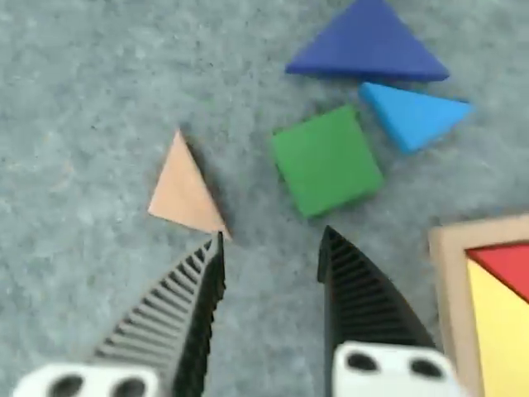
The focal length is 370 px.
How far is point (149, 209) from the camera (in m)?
0.143
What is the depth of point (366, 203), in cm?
15.9
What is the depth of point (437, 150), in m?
0.162
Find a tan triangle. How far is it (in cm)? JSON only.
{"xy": [183, 194], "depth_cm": 14.4}
